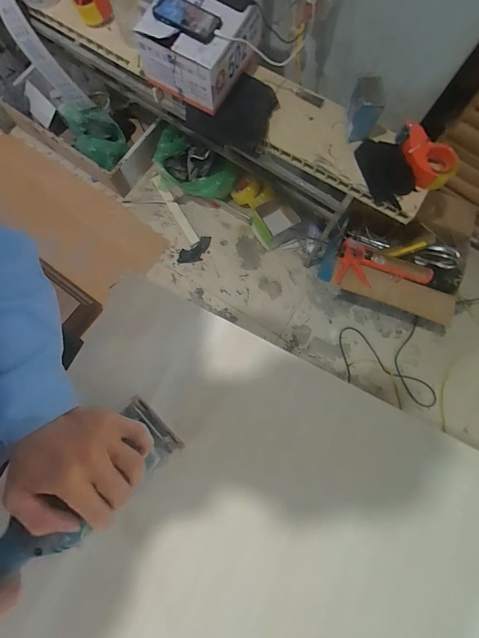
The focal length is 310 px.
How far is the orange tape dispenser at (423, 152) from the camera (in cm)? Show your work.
Opposite edges: (410, 123), (437, 188)
Physical span ~ 18.5 cm
Span in the image = sqrt((437 - 410)**2 + (188 - 123)**2) = 70 px
Distance = focal length * physical span / span in the image = 310 * 18.5 / 70 = 81.9 cm
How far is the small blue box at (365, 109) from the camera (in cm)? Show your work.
Opposite edges: (374, 76), (356, 141)
Physical span ~ 17.5 cm
Span in the image = sqrt((374 - 356)**2 + (141 - 76)**2) = 67 px
Distance = focal length * physical span / span in the image = 310 * 17.5 / 67 = 81.0 cm
